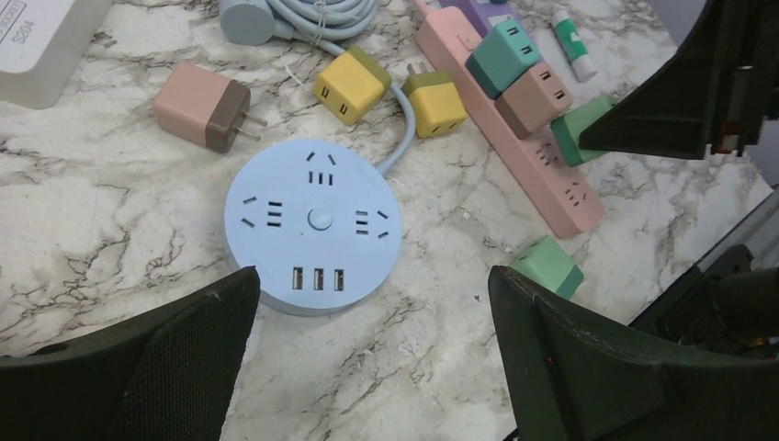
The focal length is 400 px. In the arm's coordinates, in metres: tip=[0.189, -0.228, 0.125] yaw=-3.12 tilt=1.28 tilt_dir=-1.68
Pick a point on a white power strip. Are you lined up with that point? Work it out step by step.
White power strip: pixel (47, 27)
Where the gripper would land if lowered straight down: (319, 310)
Offset right in the image ≈ -0.158 m
Offset up in the image ≈ 0.140 m
Image right, in the arm's axes = (cos(yaw), sin(yaw)) = (cos(-3.12), sin(-3.12)) = (-1.000, -0.022)
Image up, in the arm's axes = (-sin(yaw), cos(yaw)) = (0.022, -1.000)
Move = offset right × image right + offset up × image up = -0.158 × (-1.000, -0.022) + 0.140 × (0.022, -1.000) = (0.161, -0.137) m
Target = tip + move = (0.189, -0.228) + (0.161, -0.137) = (0.350, -0.365) m
Distance to move = √(0.161² + (-0.137)²) = 0.211 m
Lined up (within 0.02 m)? 0.211 ≥ 0.02, so no
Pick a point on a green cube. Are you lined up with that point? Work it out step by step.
Green cube: pixel (545, 264)
Where the gripper would land if lowered straight down: (319, 310)
Offset right in the image ≈ 0.171 m
Offset up in the image ≈ 0.045 m
Image right, in the arm's axes = (cos(yaw), sin(yaw)) = (cos(-3.12), sin(-3.12)) = (-1.000, -0.022)
Image up, in the arm's axes = (-sin(yaw), cos(yaw)) = (0.022, -1.000)
Move = offset right × image right + offset up × image up = 0.171 × (-1.000, -0.022) + 0.045 × (0.022, -1.000) = (-0.170, -0.049) m
Target = tip + move = (0.189, -0.228) + (-0.170, -0.049) = (0.019, -0.277) m
Distance to move = √((-0.170)² + (-0.049)²) = 0.177 m
Lined up (within 0.02 m)? 0.177 ≥ 0.02, so no
